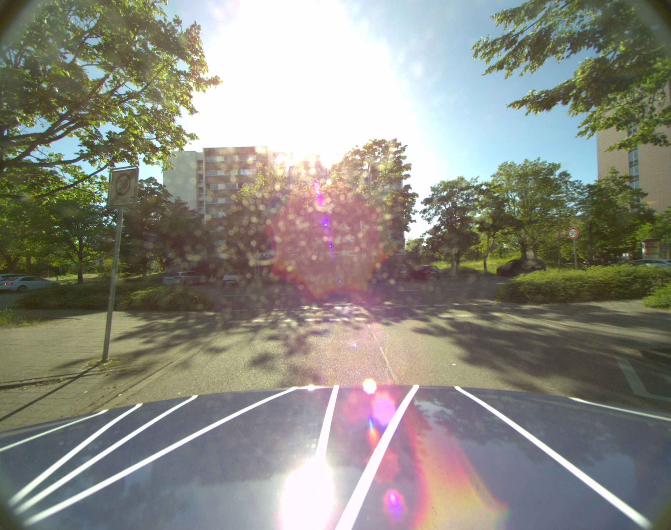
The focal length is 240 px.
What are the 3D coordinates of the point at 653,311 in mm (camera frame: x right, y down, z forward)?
(8322, 1164, 6189)

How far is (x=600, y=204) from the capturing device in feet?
87.0

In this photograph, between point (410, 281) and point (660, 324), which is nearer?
point (660, 324)

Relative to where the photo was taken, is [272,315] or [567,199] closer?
[272,315]

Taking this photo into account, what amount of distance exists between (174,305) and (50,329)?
2.84 m

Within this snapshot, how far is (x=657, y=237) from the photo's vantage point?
27.4 meters

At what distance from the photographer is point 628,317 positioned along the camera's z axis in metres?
6.09

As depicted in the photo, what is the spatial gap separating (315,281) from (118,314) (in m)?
17.0

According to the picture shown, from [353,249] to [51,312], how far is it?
4427cm

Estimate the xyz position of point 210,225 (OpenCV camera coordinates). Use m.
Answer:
(-24.63, -8.21, 45.99)

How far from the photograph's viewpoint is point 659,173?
46.5 meters

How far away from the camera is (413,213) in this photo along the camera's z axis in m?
22.9

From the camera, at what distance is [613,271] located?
9.13 m

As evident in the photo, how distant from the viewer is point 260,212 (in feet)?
63.2

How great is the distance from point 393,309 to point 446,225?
95.4ft

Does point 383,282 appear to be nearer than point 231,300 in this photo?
No

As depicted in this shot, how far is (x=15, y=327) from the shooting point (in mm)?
5904

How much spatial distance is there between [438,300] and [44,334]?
12.3 meters

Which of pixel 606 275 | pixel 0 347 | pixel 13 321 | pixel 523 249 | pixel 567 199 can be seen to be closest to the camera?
pixel 0 347

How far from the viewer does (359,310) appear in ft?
27.7

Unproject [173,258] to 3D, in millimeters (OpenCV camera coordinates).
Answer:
(-28902, -1583, 41677)

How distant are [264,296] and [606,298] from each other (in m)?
13.9

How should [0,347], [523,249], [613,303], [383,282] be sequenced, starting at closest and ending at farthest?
1. [0,347]
2. [613,303]
3. [383,282]
4. [523,249]
